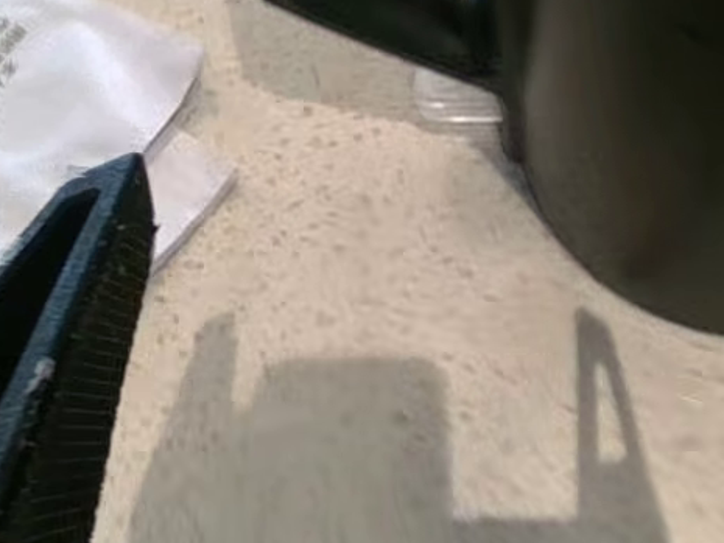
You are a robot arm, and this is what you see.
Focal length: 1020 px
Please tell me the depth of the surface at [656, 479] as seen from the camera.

24.5 centimetres.

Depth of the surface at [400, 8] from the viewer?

23.3 centimetres.

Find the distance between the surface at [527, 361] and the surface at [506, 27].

9.4 centimetres.

